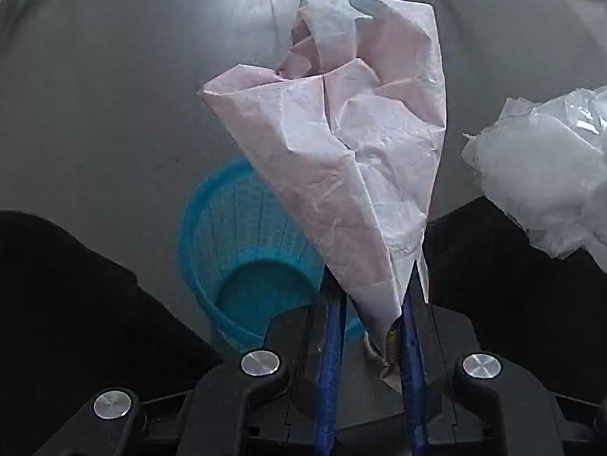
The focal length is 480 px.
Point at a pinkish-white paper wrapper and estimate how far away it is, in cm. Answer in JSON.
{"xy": [343, 128], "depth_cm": 10.4}
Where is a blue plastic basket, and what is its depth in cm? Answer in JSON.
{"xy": [247, 264], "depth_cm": 78.9}
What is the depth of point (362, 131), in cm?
10.4
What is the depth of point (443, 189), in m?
1.006
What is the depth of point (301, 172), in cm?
9.6
